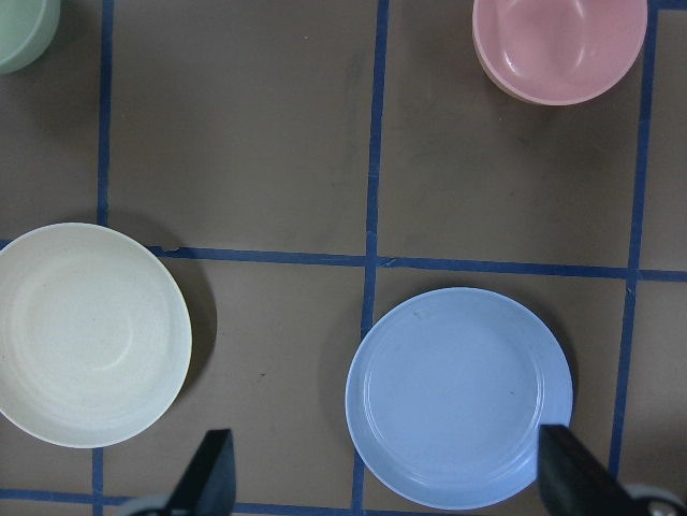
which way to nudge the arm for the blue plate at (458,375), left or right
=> right
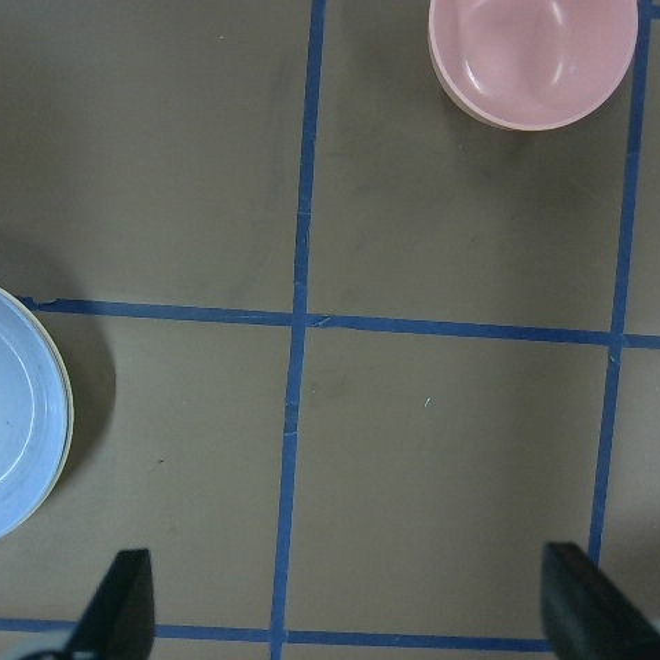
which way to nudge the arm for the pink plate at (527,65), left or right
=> right
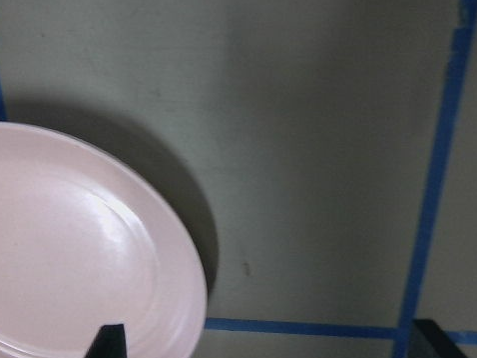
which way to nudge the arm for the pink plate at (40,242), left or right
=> left
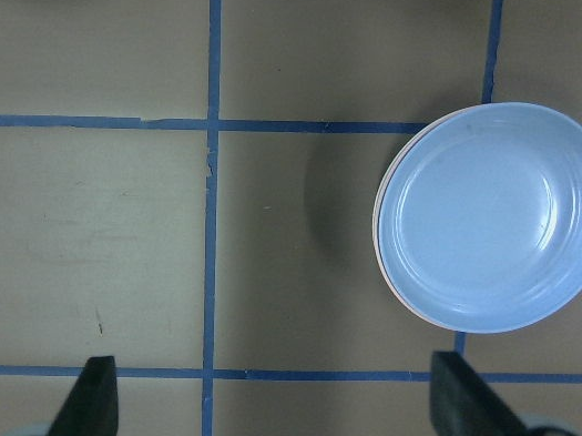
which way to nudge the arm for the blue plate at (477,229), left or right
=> right
